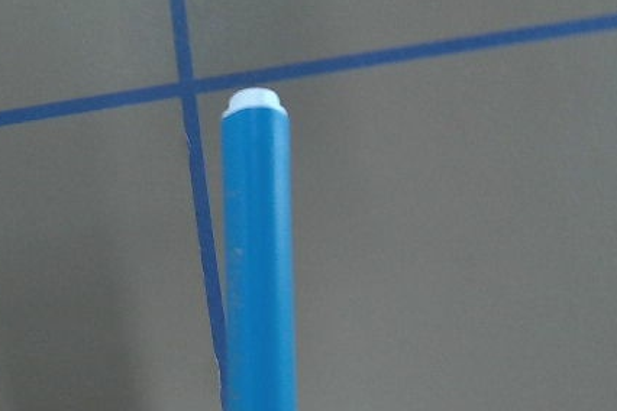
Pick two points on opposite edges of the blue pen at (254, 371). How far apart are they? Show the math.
Actual size: about 1.4 cm
Edges: (228, 372), (295, 370)
Size in the image = sqrt((295 - 228)^2 + (372 - 370)^2) = 67 px
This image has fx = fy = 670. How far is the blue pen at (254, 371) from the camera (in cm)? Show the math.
Distance = focal length * actual size / size in the image = 670 * 1.4 / 67 = 14.0 cm
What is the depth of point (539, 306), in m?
0.43
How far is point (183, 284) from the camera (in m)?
0.44
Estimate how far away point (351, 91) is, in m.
0.44
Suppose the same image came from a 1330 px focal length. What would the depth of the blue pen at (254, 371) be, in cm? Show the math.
Distance = focal length * actual size / size in the image = 1330 * 1.4 / 67 = 27.8 cm
